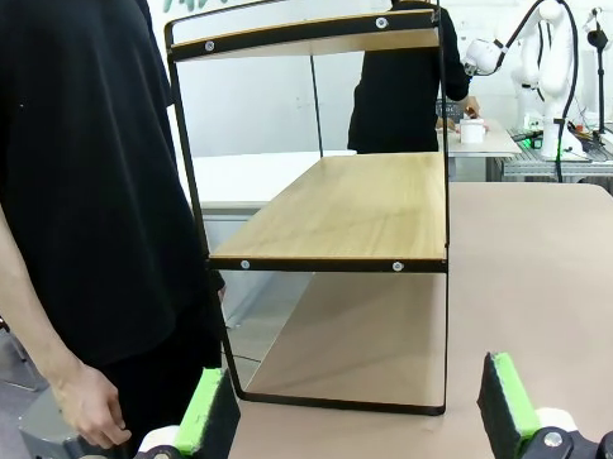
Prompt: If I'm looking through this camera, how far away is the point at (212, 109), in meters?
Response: Approximately 2.236 m

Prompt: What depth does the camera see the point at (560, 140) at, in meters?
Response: Approximately 1.725 m

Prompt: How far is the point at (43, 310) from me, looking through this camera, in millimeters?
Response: Approximately 466 mm

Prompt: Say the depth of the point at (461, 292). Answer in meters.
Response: Approximately 0.587 m

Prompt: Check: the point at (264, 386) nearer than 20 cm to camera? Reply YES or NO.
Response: NO

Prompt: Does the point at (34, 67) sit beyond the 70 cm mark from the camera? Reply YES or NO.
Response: NO

